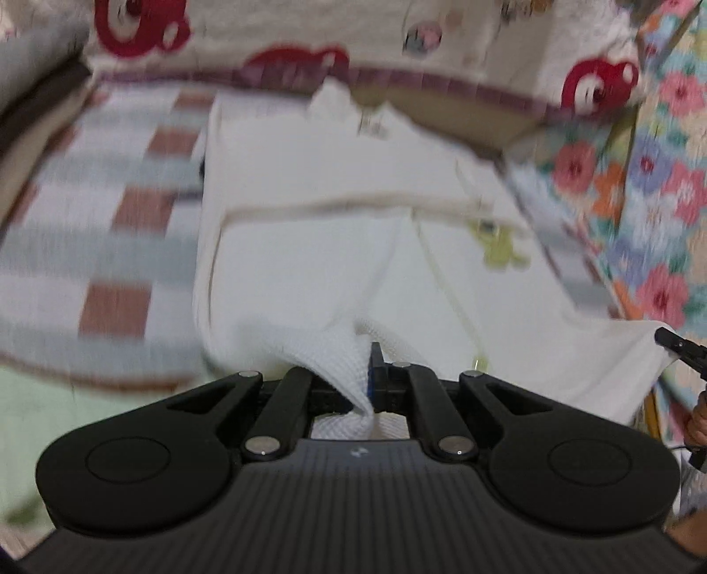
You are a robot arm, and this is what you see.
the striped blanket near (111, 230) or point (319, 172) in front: The striped blanket near (111, 230)
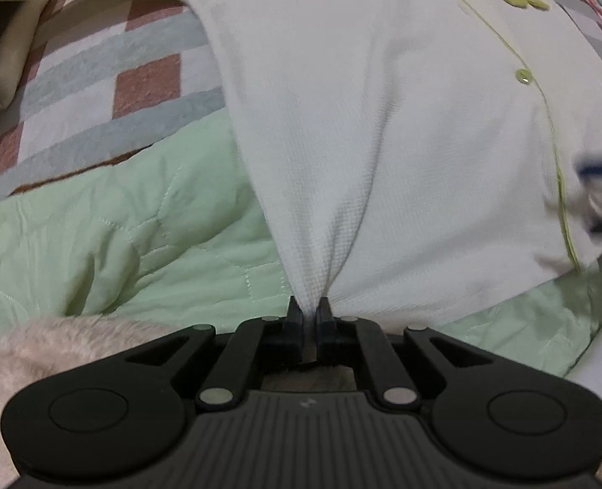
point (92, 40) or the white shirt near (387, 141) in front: The white shirt near (387, 141)
